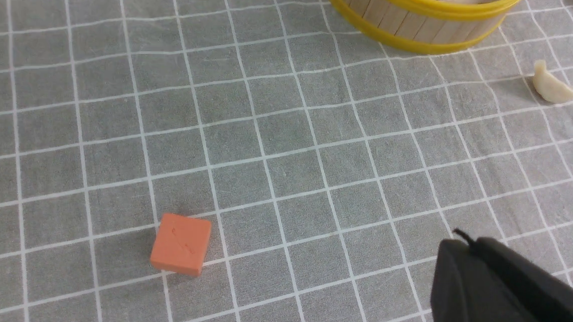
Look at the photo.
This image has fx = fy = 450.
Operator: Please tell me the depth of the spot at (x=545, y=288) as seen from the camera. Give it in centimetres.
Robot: About 9 centimetres
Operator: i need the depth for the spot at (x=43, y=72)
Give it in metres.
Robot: About 0.39 metres
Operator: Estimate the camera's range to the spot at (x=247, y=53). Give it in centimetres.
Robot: About 43 centimetres
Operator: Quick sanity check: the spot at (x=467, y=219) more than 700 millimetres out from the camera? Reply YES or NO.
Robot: NO
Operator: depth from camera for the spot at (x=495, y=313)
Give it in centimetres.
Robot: About 9 centimetres
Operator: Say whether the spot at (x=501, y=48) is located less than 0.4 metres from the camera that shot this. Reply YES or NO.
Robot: NO
